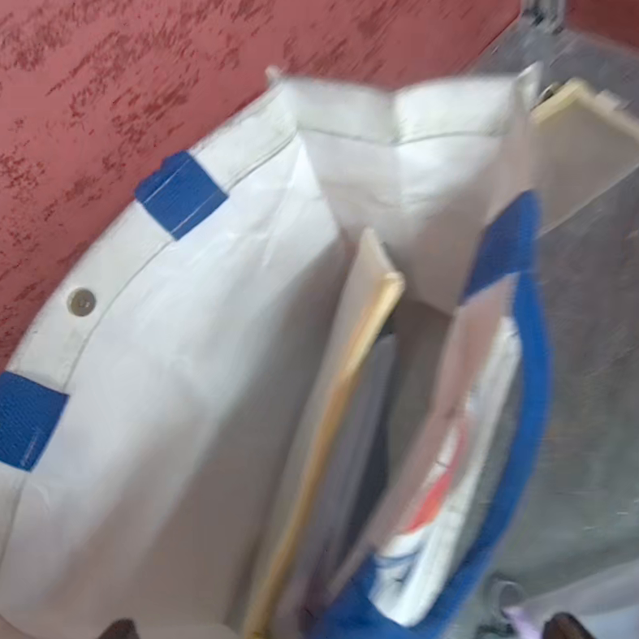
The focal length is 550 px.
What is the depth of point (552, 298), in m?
0.460
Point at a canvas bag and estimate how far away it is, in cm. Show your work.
Location: (129, 437)
Opposite edges: (68, 272), (500, 537)
Span in pixels = √((500 - 68)² + (537 - 272)²) = 507 px
True span ≈ 27.7 cm
Distance from the camera = focal length × true span / span in pixels = 550 × 27.7 / 507 = 30.0 cm
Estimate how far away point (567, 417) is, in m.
0.412
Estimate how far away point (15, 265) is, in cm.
39.2
